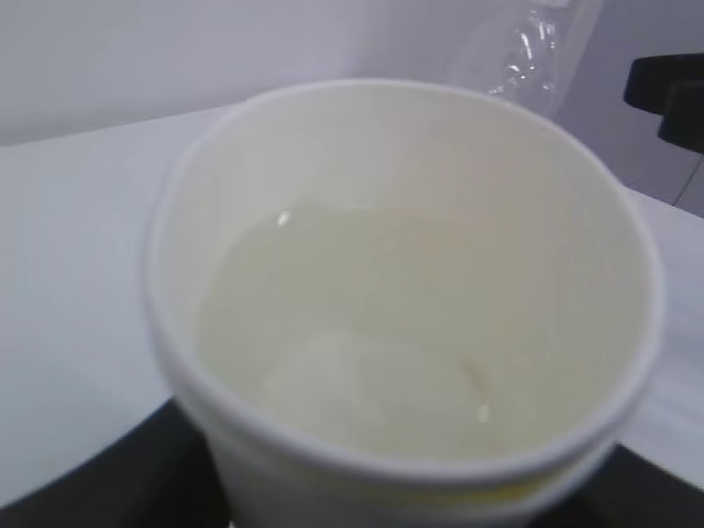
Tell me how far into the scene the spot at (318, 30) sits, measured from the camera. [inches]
19.7
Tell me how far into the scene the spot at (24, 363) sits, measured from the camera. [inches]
7.6
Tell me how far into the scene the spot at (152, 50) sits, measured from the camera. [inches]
15.0
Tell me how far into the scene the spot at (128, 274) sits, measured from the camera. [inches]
9.6
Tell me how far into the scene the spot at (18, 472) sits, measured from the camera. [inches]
6.3
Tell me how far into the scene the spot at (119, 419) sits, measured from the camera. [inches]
7.2
